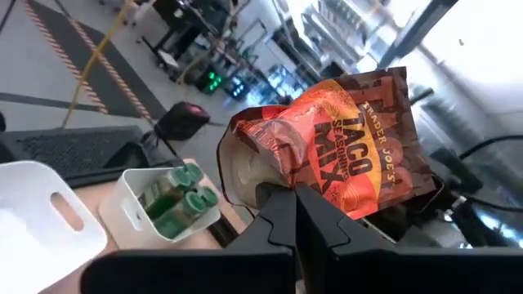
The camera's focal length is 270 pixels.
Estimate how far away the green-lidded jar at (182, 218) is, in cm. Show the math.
Physical size ≈ 4.2 cm
Edges: (173, 207), (189, 226)
Apparent size = √((189 - 173)² + (226 - 207)²) = 25 px
Depth = focal length · physical size / apparent size = 270 · 4.2 / 25 = 45.4 cm
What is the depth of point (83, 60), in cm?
245.2
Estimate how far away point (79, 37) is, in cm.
271.6
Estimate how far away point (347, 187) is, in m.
0.13
